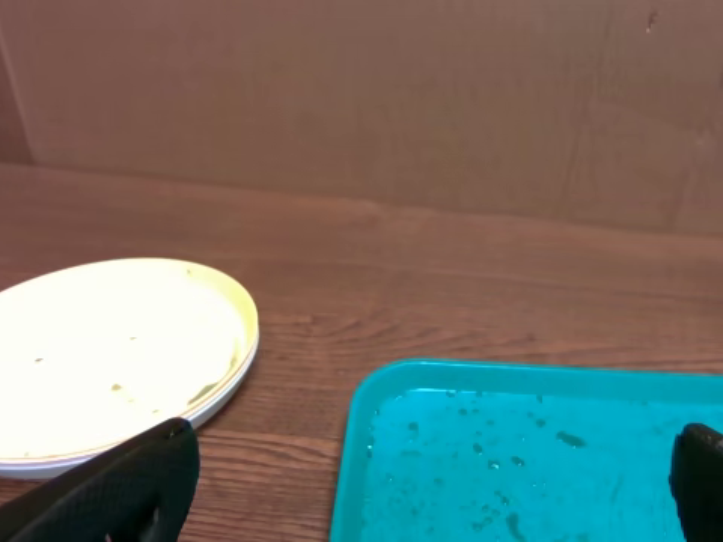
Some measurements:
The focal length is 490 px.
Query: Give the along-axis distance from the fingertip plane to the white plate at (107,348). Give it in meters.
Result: ~0.200 m
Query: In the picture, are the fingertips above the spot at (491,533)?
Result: yes
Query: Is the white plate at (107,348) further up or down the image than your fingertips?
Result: up
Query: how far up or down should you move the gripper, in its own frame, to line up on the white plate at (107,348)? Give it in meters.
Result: down 0.118 m
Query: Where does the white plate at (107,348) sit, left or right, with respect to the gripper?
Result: left
